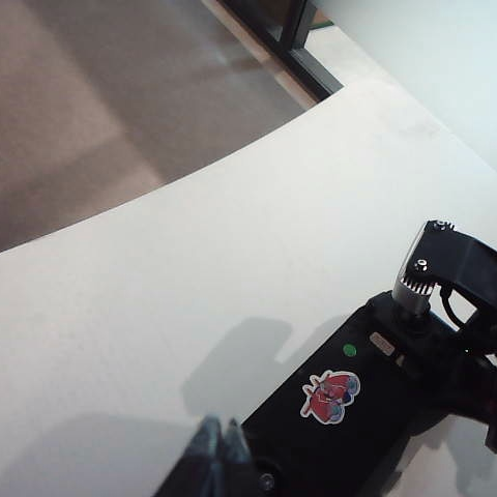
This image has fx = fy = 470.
Prompt: Relative to the TCP, is the red sticker at x=332, y=390 off to the right? Yes or no?
Response: yes

Prompt: Along the approach direction, how far must the gripper still advance to reach the red sticker at x=332, y=390? Roughly is fine.
Response: 0.18 m

